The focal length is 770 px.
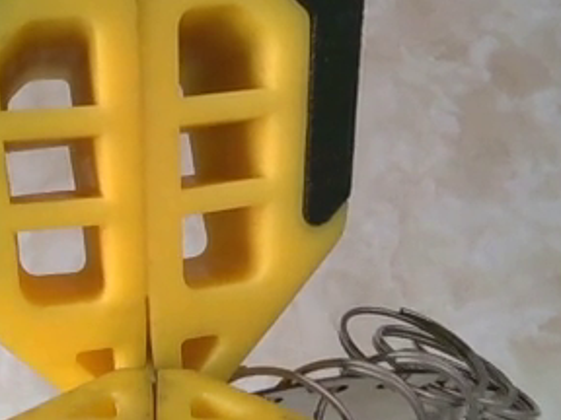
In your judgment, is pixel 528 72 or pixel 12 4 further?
pixel 528 72

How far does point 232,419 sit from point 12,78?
46 millimetres

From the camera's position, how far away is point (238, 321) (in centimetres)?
10.0

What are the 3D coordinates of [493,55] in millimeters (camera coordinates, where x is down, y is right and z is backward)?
(-101, 136, -514)

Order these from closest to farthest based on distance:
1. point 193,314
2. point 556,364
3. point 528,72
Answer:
point 193,314 → point 556,364 → point 528,72

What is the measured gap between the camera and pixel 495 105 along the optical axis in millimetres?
499

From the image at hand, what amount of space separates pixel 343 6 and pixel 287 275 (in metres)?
0.034

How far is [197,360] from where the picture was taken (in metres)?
0.101

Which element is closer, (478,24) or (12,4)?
(12,4)

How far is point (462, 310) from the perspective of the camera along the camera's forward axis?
449 millimetres

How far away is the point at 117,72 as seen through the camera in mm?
82

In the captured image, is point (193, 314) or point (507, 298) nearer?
point (193, 314)

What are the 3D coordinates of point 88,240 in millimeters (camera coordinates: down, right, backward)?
(4, -24, -94)

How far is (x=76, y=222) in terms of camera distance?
87mm

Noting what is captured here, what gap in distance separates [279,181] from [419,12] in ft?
1.512

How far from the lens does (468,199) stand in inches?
18.67

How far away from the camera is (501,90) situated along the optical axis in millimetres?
504

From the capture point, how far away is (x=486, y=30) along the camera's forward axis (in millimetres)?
522

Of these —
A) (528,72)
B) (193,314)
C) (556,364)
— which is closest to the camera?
(193,314)

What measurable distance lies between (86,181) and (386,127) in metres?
0.415

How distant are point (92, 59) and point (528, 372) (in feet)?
1.299

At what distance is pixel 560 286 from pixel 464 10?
0.192 meters

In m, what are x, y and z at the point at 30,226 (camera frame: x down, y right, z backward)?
(0.002, -0.029, -0.085)
